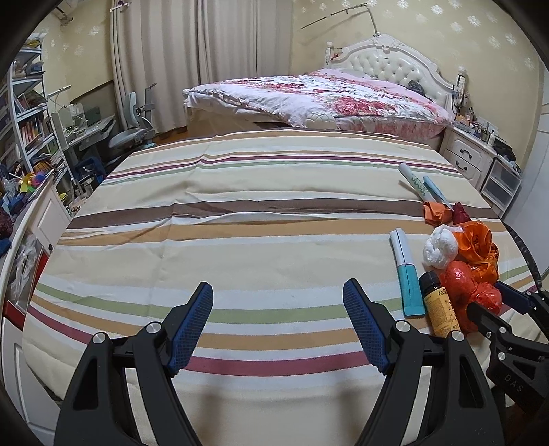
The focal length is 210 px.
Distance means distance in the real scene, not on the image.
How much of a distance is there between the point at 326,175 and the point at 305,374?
9.93 inches

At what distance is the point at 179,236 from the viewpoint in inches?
8.18

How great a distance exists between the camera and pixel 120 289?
6.28 inches

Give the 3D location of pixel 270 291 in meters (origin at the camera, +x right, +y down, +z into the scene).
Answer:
(-0.006, 0.049, 0.167)

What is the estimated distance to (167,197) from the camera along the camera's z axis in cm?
25.7

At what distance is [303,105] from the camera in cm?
58.8

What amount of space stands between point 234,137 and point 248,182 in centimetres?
18.7

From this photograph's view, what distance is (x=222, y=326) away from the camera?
145mm

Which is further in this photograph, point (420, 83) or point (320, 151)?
point (420, 83)

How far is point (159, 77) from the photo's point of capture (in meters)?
1.707

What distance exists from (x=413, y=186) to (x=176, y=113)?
280.7cm

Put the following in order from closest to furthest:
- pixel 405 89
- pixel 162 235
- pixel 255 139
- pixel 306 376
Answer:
pixel 306 376 → pixel 162 235 → pixel 255 139 → pixel 405 89

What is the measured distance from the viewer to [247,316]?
15.2 centimetres

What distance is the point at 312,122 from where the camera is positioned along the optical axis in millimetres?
531

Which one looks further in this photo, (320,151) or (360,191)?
(320,151)

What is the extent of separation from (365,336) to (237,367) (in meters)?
0.094

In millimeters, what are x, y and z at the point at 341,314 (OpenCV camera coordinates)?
(50, 66, 151)
